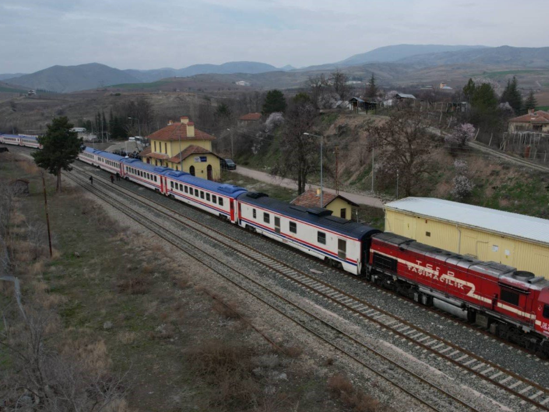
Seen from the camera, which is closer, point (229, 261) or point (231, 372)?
point (231, 372)

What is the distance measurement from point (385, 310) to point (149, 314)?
11.2 metres

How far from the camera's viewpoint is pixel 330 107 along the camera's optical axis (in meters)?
77.5

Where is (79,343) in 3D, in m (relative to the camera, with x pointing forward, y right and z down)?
(18.35, -7.85, 5.59)

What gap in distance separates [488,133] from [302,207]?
3805 cm

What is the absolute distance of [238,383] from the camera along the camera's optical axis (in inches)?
577

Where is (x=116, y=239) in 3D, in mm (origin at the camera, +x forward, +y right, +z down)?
(34204, -12017, 2539)

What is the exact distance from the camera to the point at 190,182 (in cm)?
4337

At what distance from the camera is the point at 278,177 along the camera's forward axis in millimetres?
58058

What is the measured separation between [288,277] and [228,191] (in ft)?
46.9

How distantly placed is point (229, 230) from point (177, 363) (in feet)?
62.4

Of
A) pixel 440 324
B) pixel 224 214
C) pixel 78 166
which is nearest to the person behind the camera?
pixel 440 324

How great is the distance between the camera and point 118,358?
1726 cm

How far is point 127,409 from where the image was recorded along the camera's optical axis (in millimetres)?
13970

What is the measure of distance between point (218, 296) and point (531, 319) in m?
14.4

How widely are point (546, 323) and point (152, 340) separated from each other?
15.6 meters

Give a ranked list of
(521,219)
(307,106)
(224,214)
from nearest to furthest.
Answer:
(521,219), (224,214), (307,106)

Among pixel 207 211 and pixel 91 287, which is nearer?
pixel 91 287

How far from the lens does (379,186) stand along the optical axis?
142 feet

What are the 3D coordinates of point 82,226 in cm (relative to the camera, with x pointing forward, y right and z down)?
(3883, -1638, 175)

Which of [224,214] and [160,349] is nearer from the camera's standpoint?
[160,349]

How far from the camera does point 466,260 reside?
736 inches

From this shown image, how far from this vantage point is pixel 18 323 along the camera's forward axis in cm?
2106
